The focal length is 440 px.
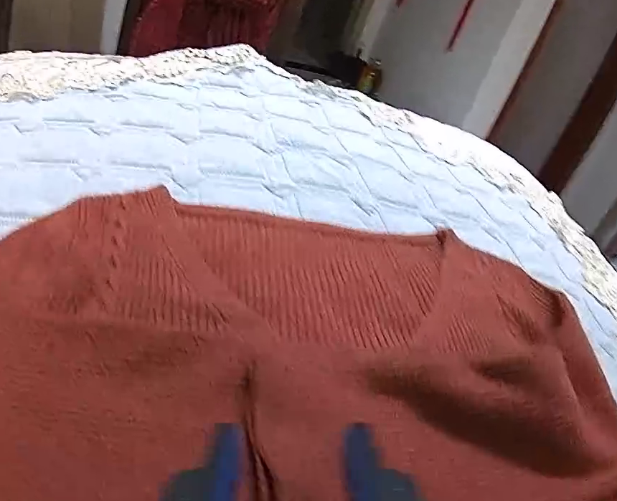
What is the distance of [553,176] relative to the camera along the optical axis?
267.9cm

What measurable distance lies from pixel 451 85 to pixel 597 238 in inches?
56.30

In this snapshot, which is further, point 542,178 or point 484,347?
point 542,178

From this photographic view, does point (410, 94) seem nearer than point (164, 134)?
No

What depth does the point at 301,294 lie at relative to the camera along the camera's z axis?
0.692 ft

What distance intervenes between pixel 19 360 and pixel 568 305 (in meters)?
0.315

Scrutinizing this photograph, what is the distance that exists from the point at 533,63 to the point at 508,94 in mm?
246

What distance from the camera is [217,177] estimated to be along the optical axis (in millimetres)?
276

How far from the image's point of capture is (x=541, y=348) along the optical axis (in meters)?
0.226

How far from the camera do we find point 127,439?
0.127 metres

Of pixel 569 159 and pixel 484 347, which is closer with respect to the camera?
pixel 484 347

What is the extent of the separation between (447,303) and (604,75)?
9.724 ft

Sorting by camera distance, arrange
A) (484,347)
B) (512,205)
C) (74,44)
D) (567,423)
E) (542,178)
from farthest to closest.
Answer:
(542,178)
(74,44)
(512,205)
(484,347)
(567,423)

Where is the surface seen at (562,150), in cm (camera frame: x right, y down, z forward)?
(170.9, -73.3, 259.8)

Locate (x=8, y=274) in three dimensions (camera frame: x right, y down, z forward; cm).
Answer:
(-12.9, 0.6, 16.0)

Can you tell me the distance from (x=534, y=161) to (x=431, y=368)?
3112 mm

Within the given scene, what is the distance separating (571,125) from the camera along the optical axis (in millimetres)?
2512

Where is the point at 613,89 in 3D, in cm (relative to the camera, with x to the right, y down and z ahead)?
(191.2, -110.3, 218.0)

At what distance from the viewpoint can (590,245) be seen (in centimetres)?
42.1

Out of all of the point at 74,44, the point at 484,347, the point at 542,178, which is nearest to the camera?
the point at 484,347

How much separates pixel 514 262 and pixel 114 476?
1.017 feet

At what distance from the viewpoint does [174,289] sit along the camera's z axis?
0.185 meters

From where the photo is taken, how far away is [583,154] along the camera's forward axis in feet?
8.033
